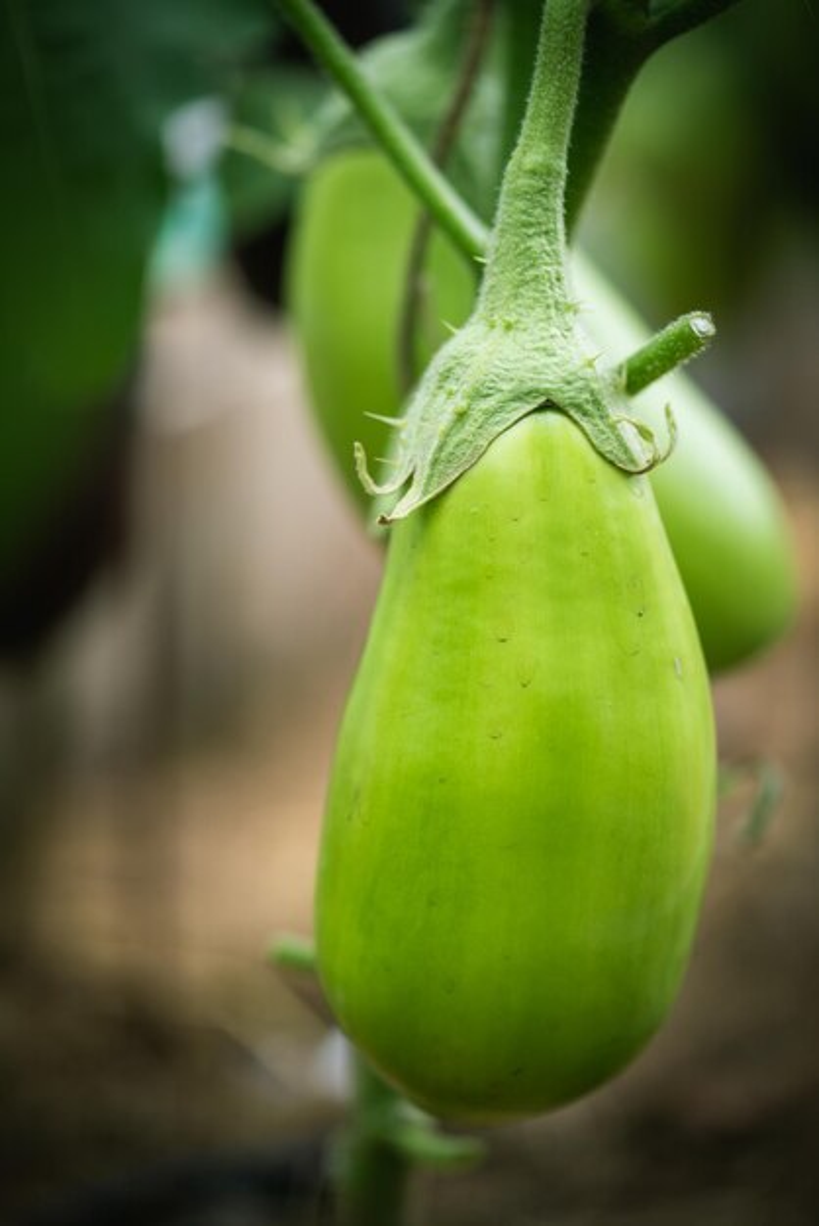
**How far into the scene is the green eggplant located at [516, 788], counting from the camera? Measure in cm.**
The depth is 49.6cm.

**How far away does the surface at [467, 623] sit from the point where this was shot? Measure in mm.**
That's 499mm.

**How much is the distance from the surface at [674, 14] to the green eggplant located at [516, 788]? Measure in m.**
Approximately 0.161m.

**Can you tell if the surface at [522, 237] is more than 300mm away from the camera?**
yes

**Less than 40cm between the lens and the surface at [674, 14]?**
no

